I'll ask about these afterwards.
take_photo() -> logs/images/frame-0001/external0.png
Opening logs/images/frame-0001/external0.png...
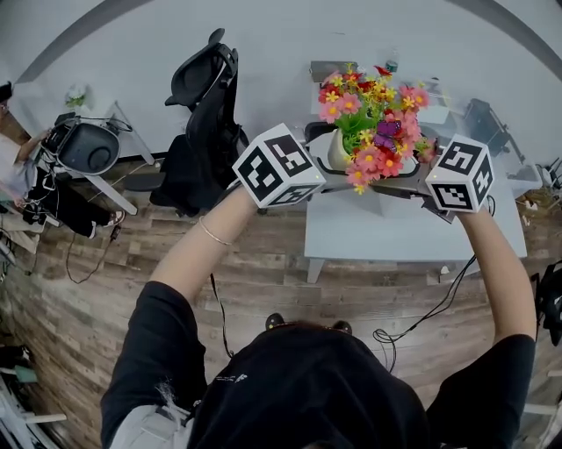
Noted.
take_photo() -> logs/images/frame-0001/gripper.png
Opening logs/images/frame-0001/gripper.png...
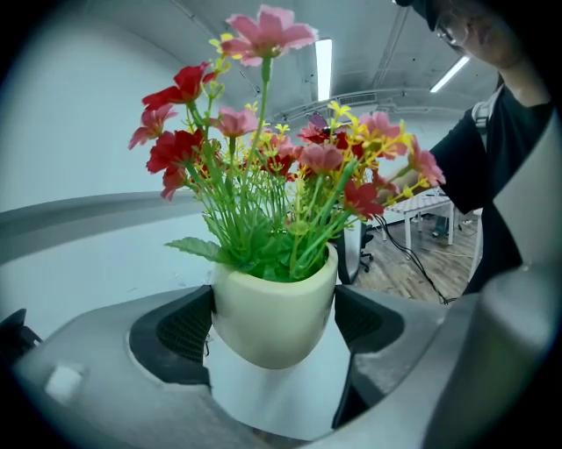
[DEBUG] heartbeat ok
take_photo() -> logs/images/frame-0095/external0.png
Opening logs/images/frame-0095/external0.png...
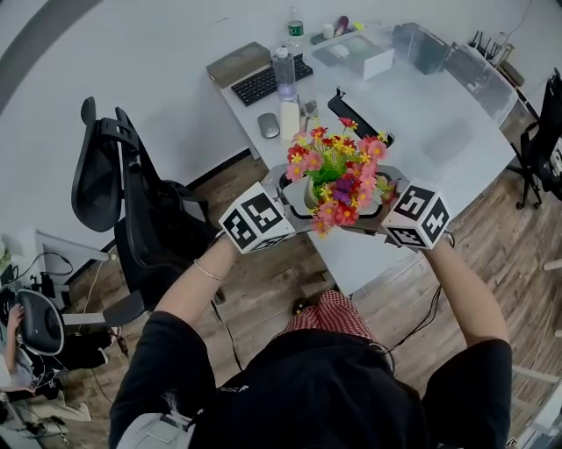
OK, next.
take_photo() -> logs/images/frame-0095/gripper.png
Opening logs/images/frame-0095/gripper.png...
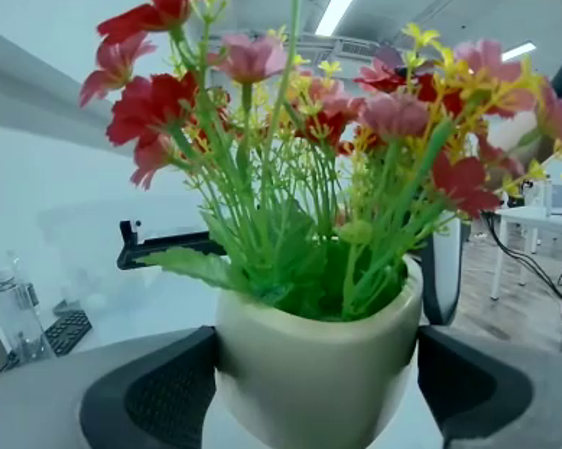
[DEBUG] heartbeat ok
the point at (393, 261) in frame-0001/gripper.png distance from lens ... 1.6 m
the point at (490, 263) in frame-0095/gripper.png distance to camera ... 1.8 m
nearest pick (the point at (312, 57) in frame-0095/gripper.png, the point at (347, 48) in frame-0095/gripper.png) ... the point at (347, 48) in frame-0095/gripper.png
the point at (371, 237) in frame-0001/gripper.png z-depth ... 1.7 m
